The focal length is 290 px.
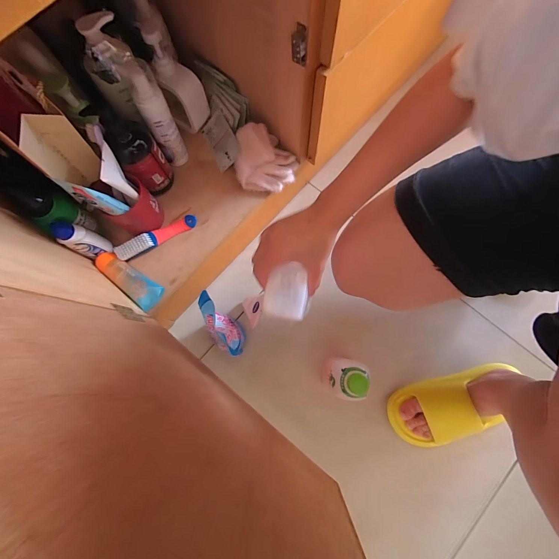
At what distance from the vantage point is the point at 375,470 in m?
0.59

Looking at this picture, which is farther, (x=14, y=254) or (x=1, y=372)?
(x=14, y=254)

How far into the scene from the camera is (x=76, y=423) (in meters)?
0.17

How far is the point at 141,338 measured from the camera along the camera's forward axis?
393mm

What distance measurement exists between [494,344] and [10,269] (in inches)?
31.96

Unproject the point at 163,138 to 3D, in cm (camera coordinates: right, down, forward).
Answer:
(-20.6, -25.3, 51.6)

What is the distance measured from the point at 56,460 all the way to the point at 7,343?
0.10 m

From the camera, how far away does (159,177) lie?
0.52 metres

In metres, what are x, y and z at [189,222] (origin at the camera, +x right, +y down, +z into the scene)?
(-0.173, -0.110, 0.558)

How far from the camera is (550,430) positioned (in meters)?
0.23

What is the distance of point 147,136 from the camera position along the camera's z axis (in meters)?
0.47

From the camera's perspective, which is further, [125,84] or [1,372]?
[125,84]

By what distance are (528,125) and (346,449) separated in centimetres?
59.9

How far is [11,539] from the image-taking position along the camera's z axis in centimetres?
10.2

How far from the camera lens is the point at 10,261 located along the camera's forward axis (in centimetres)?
30.2

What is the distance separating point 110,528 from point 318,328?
52.1 cm

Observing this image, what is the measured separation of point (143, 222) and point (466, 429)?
69.0 centimetres

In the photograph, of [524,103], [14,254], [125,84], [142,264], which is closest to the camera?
[524,103]

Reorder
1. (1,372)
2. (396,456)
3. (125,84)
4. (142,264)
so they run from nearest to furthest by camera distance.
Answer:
(1,372), (125,84), (142,264), (396,456)

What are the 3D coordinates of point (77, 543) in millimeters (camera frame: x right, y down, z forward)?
(-82, 108, 118)

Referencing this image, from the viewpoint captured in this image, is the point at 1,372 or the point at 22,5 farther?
the point at 1,372

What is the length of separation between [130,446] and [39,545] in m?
0.09

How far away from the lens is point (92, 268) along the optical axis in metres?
0.50
